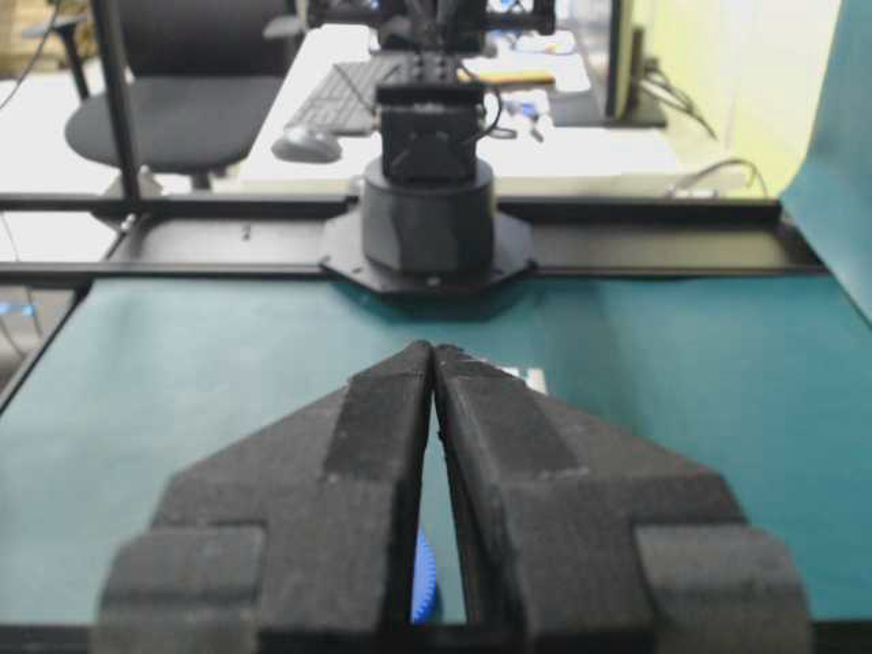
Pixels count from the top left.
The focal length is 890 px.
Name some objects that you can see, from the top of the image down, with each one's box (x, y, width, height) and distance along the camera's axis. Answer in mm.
black office chair: [65, 0, 236, 189]; 2172 mm
white desk: [234, 26, 511, 170]; 1053 mm
black keyboard: [287, 54, 115, 82]; 1249 mm
computer mouse: [272, 124, 70, 40]; 1065 mm

